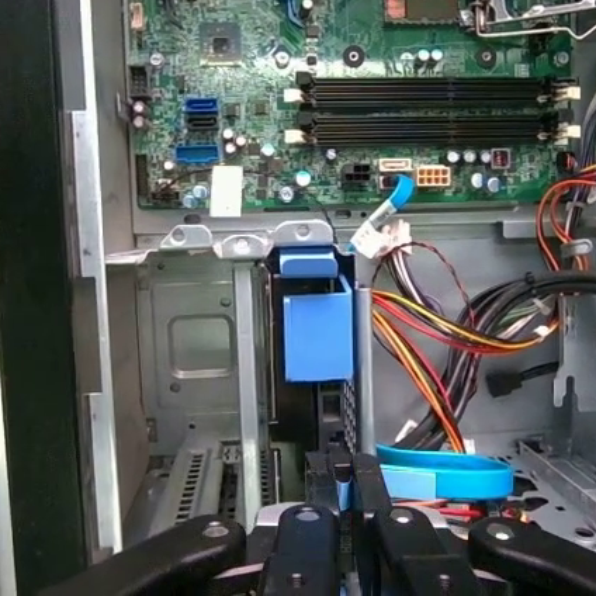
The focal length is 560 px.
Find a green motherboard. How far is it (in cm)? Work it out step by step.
Location: (302, 54)
Opposite edges: (128, 66), (569, 66)
Size in the image = 569 - 128 = 441 px
Actual size ≈ 24.1 cm
Depth = focal length × actual size / size in the image = 560 × 24.1 / 441 = 30.6 cm
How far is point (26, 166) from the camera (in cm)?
14.0
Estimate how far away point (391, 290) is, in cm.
31.3
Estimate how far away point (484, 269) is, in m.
0.33
